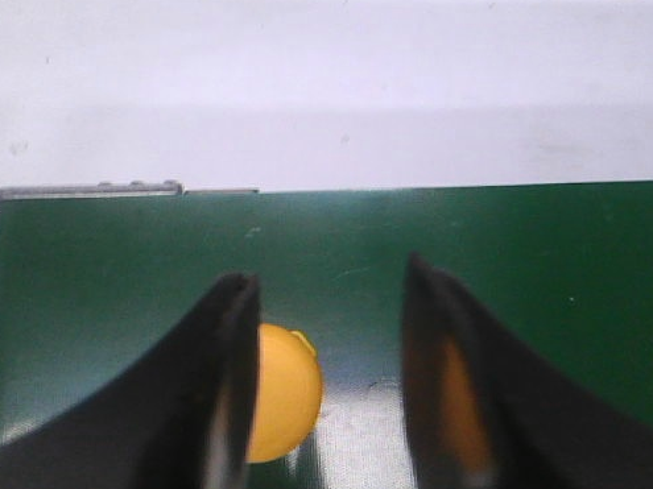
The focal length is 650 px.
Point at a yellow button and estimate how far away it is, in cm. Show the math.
Location: (289, 400)
Opposite edges: (282, 455), (293, 330)
Span in the image = √((293 − 282)² + (455 − 330)²) = 125 px
True span ≈ 3.5 cm
Depth = focal length × true span / span in the image = 650 × 3.5 / 125 = 18.2 cm
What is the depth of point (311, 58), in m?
0.393
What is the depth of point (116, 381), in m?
0.081
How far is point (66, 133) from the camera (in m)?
0.357
